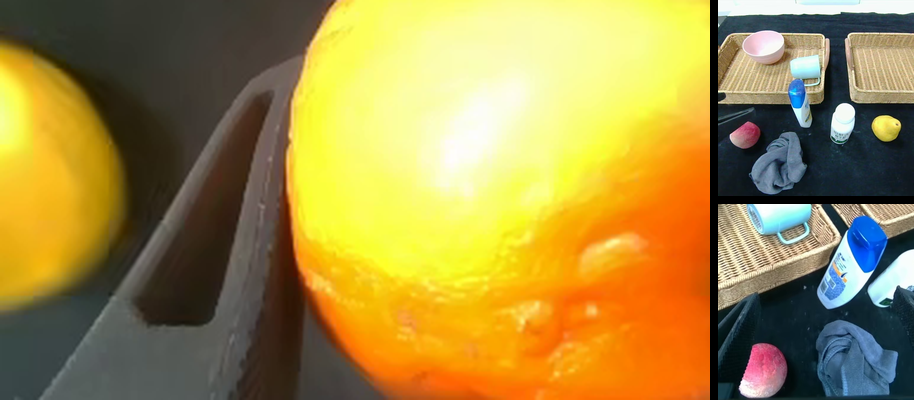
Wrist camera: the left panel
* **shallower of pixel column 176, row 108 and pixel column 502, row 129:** Pixel column 502, row 129.
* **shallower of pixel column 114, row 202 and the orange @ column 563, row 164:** The orange @ column 563, row 164.
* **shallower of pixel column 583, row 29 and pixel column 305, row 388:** Pixel column 583, row 29.
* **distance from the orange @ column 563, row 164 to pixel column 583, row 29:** 0.015 m.
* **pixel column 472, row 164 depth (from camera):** 0.077 m.
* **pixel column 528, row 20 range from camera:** 0.079 m.
